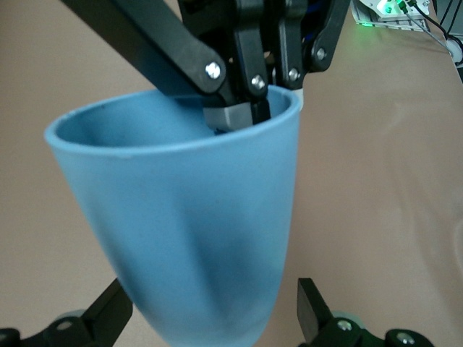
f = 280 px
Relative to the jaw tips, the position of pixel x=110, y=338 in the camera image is lower.
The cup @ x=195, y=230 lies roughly 9.6 cm from the fingertips.
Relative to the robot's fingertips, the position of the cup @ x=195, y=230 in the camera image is higher.
